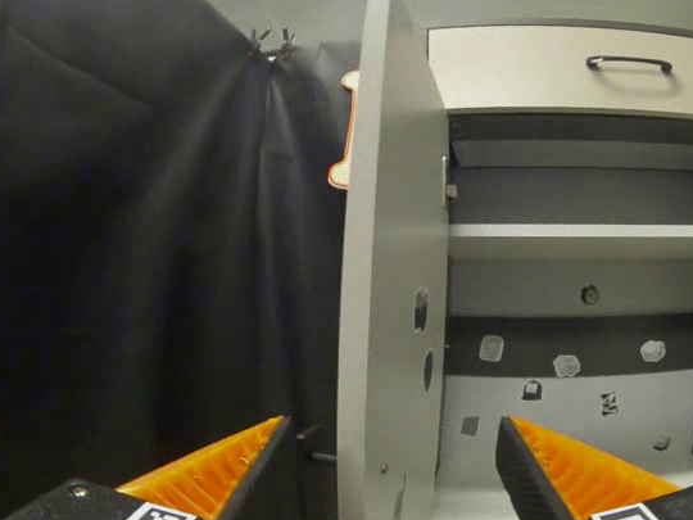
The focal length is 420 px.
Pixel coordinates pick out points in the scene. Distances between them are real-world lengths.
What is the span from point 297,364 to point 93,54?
759 millimetres

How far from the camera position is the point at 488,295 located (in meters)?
0.650

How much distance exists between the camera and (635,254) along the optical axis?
1.628ft

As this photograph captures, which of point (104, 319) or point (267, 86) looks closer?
point (104, 319)

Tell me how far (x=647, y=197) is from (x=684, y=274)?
17.0cm

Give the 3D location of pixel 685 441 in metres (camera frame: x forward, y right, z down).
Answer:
(0.496, 0.612, 0.405)

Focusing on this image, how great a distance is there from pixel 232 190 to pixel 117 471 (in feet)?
2.142

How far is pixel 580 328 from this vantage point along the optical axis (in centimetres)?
59.4

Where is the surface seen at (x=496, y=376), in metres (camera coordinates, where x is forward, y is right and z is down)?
(0.638, 0.248, 0.229)

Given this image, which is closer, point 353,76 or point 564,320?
point 564,320

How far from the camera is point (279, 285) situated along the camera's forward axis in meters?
0.862

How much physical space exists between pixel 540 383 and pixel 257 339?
1.925ft

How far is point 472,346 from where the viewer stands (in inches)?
25.79

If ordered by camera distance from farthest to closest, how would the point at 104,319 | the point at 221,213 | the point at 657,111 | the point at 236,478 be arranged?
the point at 221,213 > the point at 104,319 > the point at 657,111 > the point at 236,478

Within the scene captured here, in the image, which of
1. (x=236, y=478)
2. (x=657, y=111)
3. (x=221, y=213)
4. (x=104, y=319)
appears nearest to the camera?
(x=236, y=478)

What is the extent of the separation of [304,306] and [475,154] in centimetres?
48.1

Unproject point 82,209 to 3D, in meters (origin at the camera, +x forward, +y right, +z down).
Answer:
(0.494, -0.379, -0.074)

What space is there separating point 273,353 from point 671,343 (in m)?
0.787

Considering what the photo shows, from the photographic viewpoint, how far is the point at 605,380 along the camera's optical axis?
57.1 cm

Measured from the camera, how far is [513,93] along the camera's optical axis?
0.416 meters

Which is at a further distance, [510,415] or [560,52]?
[510,415]

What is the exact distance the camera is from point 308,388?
83.5 centimetres

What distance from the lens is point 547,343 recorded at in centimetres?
61.2
